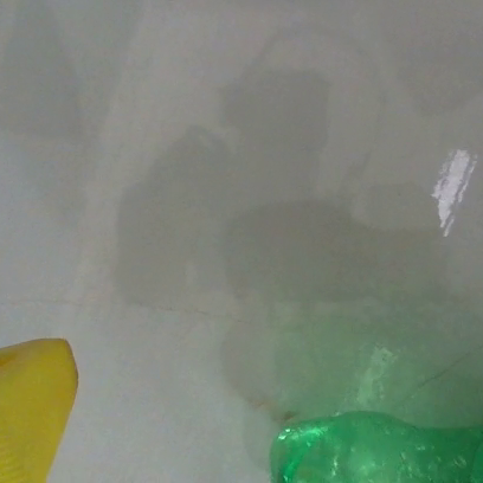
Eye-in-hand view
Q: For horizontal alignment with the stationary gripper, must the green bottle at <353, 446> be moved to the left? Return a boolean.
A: True
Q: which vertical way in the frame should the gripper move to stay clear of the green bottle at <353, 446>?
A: Up
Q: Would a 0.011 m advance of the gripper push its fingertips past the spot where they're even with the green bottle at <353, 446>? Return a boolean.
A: False
